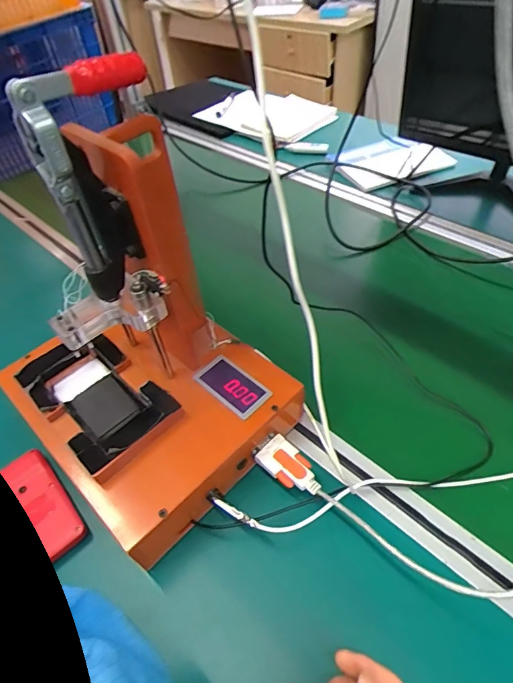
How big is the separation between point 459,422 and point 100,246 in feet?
1.31

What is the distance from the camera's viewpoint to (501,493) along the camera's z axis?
1.394 feet

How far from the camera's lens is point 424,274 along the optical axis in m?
0.68

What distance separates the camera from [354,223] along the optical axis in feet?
2.94

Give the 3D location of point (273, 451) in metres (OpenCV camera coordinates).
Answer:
(0.017, 0.109, 0.421)

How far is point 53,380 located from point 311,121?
965 mm

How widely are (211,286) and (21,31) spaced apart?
1.52m

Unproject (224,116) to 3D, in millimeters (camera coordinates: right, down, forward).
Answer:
(-90, -621, 1171)

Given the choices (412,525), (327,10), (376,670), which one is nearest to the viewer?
(376,670)

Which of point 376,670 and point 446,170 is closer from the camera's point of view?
point 376,670

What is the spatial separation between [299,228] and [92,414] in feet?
1.55

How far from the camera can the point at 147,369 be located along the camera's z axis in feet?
1.55

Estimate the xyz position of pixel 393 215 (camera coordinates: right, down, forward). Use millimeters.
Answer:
(247, -227, 770)

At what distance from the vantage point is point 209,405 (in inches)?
17.21

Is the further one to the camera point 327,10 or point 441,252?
point 327,10

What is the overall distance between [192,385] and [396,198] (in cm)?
59.0

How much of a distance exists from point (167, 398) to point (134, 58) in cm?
28.2

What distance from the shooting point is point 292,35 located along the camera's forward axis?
1828mm

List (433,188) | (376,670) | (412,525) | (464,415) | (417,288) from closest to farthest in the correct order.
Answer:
(376,670) < (412,525) < (464,415) < (417,288) < (433,188)

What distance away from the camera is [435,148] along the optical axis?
817 millimetres

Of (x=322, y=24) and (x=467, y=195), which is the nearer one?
(x=467, y=195)

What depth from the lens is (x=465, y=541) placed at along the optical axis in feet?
1.29

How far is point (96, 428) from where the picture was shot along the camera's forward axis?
420 millimetres
